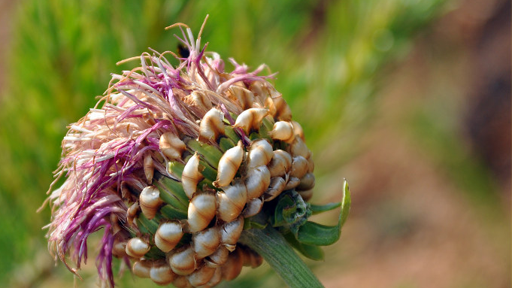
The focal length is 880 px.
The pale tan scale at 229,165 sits fifteen centimetres from the camera.
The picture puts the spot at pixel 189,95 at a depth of sixteen centimetres.
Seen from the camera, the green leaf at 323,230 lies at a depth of sixteen centimetres.
